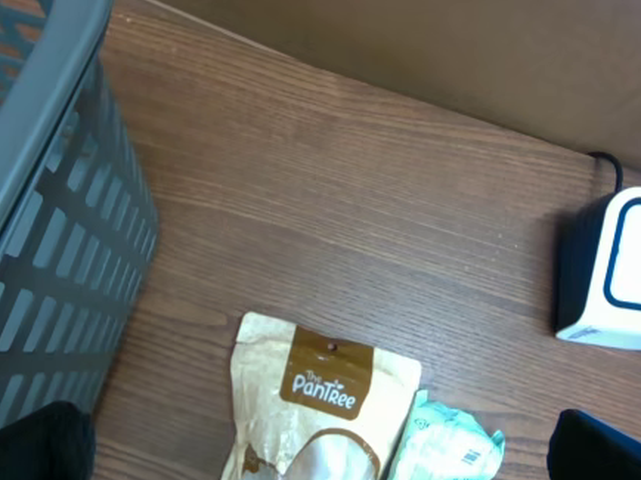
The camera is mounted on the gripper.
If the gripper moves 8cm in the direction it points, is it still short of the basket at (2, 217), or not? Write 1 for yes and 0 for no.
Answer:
0
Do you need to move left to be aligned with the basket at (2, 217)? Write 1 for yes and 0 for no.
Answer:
1
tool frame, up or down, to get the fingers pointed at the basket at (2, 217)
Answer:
up
